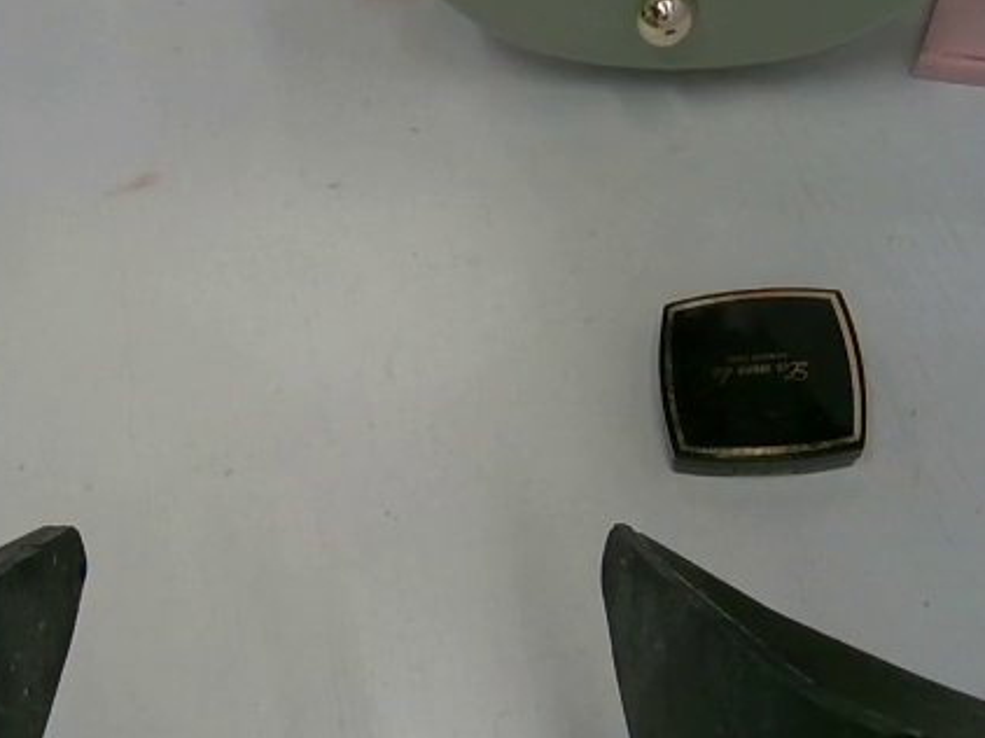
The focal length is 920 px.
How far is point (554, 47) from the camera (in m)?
0.37
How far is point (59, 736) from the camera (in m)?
0.36
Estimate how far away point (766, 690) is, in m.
0.09
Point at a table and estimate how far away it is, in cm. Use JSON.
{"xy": [213, 344], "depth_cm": 40.9}
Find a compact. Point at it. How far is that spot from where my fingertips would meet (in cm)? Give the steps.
Where the fingertips would meet: pixel (340, 554), depth ≈ 14.9 cm
Compact: pixel (762, 379), depth ≈ 31.8 cm
Ahead = object depth - fingertip depth = 31.8 - 14.9 = 16.9 cm
Right of the fingertips ≈ 14.0 cm
Down from the fingertips ≈ -4.2 cm
Total distance = √(ahead² + right² + down²) = √(16.9² + 14.0² + (-4.2)²) = 22.3 cm
